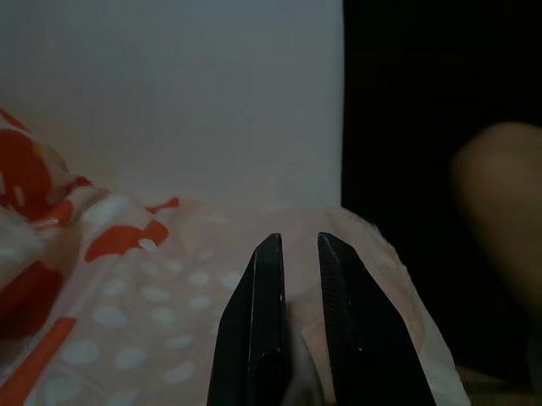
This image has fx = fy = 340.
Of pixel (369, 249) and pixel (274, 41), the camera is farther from pixel (274, 41).
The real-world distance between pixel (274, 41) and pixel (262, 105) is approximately 5.6 cm.
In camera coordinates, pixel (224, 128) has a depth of 33.4 cm.
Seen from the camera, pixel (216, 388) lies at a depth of 6.3 cm.
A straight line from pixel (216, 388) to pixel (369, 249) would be 15.2 cm long.
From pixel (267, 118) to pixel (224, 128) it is 4.2 cm.
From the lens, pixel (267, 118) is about 32.9 cm away.
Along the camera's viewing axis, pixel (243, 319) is 7.5 cm out.
